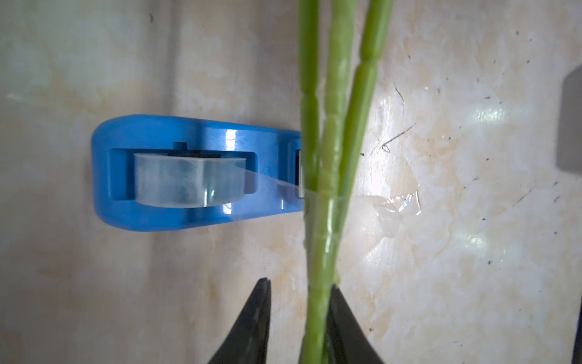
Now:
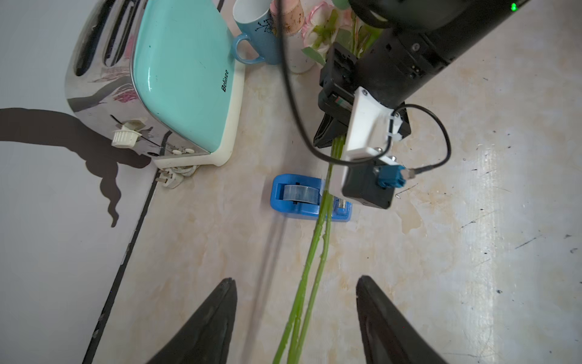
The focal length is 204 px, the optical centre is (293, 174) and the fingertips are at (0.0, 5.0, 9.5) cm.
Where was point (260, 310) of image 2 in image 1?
out of view
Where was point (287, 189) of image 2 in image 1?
[146, 170]
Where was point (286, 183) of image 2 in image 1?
[143, 146]
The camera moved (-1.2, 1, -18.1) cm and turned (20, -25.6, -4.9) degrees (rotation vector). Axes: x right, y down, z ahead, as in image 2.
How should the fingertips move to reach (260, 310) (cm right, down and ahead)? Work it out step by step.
In image 1: out of view, so can't triangulate
Depth by eye ≈ 30.5 cm
Right of the camera ≈ -5.0 cm
Down from the camera ≈ 19.1 cm
Offset = (right, down, depth) − fingertips = (-5.0, 19.1, 30.5) − (0.0, 5.0, 9.5) = (-5.0, 14.1, 21.0) cm
Is that point where the fingertips would close? no
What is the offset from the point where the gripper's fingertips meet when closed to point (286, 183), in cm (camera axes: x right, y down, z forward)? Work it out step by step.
In image 1: (143, 146)
Lens distortion: small
With the camera's turn undone = (143, 146) rotated by (-20, 25.6, 4.9) degrees = (254, 211)
Shift in x = 254 − 286 = -32 px
Pixels from centre = 254 − 293 = -39 px
Depth = (focal length × move right − pixels from centre × move ahead) / shift = (204 × (-1.2) − (-39) × (-18.1)) / (-32) = (-244.8 − 705.9) / (-32) = -950.7 / (-32) = 29.7 cm
Right of the camera ≈ -1.0 cm
Down from the camera ≈ 1.1 cm
Offset = (right, down, depth) − fingertips = (-1.0, 1.1, 29.7) − (0.0, 5.0, 9.5) = (-1.0, -3.9, 20.2) cm
Is that point where the fingertips would close? no
